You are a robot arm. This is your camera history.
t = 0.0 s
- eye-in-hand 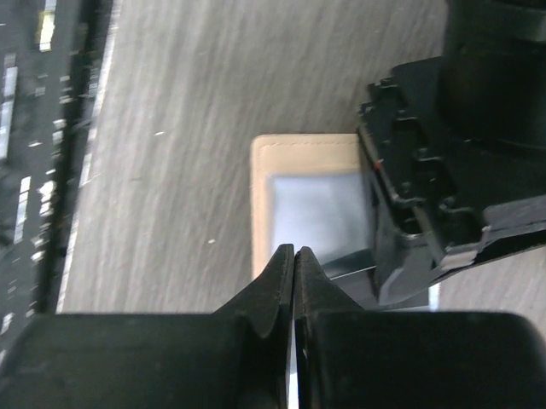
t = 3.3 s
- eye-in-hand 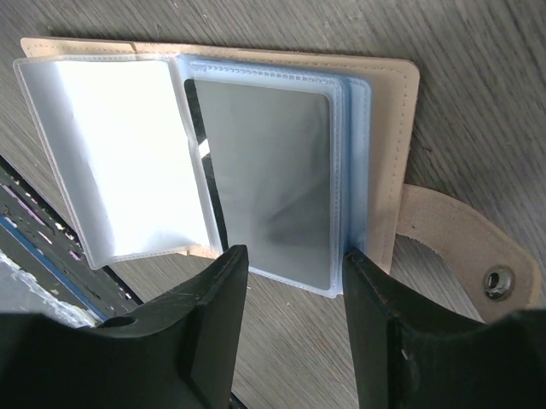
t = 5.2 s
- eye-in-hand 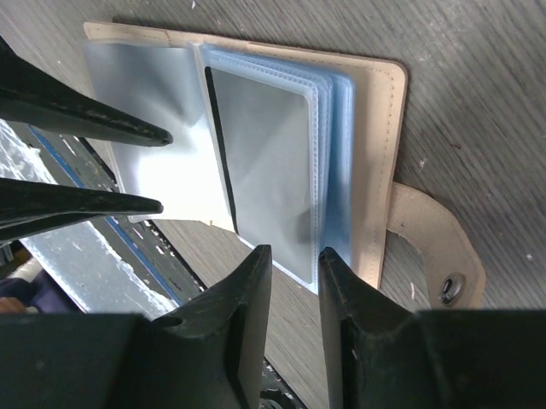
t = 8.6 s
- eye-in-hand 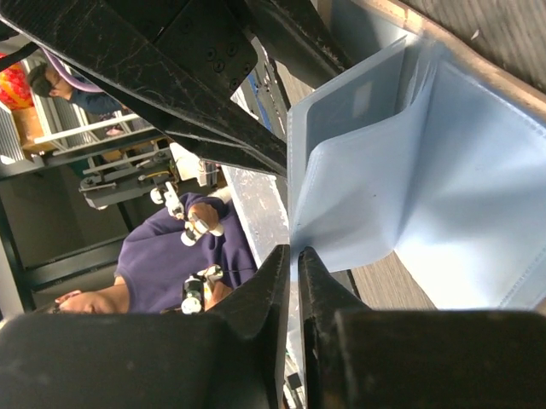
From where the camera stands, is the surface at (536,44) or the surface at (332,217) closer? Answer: surface at (536,44)
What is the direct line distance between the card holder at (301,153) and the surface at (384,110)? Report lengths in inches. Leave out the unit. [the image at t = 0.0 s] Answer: 1.8
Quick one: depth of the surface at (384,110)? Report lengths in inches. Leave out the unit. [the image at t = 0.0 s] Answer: 5.1
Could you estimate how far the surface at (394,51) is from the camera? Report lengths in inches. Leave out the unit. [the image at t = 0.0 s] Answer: 6.3
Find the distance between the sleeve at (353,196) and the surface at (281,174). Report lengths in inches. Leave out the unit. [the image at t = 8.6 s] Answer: 1.6
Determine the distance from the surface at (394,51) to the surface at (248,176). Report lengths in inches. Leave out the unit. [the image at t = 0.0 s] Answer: 3.3
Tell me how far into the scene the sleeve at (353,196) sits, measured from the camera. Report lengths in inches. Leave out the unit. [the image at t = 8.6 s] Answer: 5.0
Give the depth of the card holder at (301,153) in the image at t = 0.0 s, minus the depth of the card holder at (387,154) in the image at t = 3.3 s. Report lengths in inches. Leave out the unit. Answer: 2.0
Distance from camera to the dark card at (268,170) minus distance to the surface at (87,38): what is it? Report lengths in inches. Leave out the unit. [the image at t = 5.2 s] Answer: -1.9
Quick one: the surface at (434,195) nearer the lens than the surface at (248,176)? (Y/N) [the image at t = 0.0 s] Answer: Y
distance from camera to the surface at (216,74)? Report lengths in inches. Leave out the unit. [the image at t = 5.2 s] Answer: 5.7
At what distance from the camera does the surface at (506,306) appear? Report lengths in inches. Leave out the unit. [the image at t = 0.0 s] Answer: 8.4
